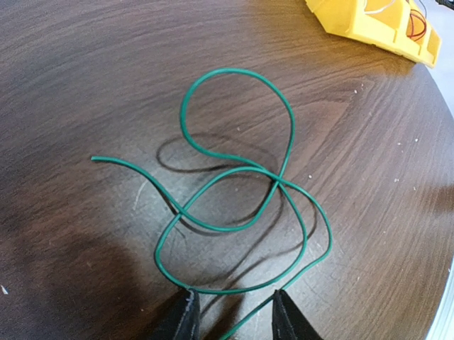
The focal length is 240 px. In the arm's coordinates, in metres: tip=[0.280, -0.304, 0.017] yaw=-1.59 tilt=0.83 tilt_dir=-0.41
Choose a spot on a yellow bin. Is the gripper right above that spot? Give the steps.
Yellow bin: at (384, 27)
Going straight down, the gripper lands at: (226, 296)
Gap right in the image ≈ 0.163 m
Gap up in the image ≈ 0.242 m
Image right, in the arm's axes = (cos(yaw), sin(yaw)) = (cos(-1.59), sin(-1.59)) = (-0.019, -1.000)
Image up, in the arm's axes = (-sin(yaw), cos(yaw)) = (1.000, -0.019)
Move = gap right · image right + gap up · image up = 0.163 · (-0.019, -1.000) + 0.242 · (1.000, -0.019) = (0.239, -0.168) m
Target = tip + move = (0.280, -0.304) + (0.239, -0.168) = (0.519, -0.472) m
Length of the move = √(0.239² + (-0.168)²) = 0.292 m
Lined up (within 0.02 m)? 0.292 ≥ 0.02, so no
